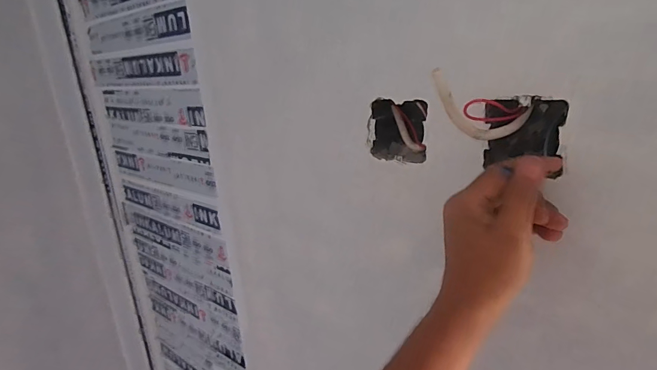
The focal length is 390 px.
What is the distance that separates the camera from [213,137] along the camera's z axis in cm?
63.6

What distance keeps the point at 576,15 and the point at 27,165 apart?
4.148 ft

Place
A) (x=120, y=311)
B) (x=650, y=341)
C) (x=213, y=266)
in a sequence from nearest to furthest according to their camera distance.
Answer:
1. (x=650, y=341)
2. (x=213, y=266)
3. (x=120, y=311)

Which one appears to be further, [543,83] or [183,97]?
[183,97]

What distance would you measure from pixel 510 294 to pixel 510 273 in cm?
1.5

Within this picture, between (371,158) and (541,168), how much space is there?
0.18m

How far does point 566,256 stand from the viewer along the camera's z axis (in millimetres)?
329

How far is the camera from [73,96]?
101.7cm

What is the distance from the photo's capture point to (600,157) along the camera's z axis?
0.30 m

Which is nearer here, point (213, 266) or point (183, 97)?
point (183, 97)

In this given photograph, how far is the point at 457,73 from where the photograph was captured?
1.126 ft

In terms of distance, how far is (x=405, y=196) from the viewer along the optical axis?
417mm

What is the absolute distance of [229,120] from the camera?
585 mm

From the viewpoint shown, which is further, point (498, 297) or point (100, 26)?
point (100, 26)

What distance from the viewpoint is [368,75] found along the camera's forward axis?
16.03 inches

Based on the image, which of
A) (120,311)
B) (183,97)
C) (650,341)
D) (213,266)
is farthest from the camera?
(120,311)

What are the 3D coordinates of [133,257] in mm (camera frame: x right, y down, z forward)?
(-563, 210, 1114)

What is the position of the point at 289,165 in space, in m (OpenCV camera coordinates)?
(-0.052, -0.026, 0.520)

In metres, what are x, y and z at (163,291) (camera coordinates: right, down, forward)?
(-0.460, 0.296, 1.076)

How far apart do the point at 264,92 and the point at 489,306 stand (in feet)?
1.24

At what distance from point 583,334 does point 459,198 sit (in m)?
0.17

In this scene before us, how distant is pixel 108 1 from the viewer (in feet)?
2.72

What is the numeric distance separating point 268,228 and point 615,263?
16.73 inches
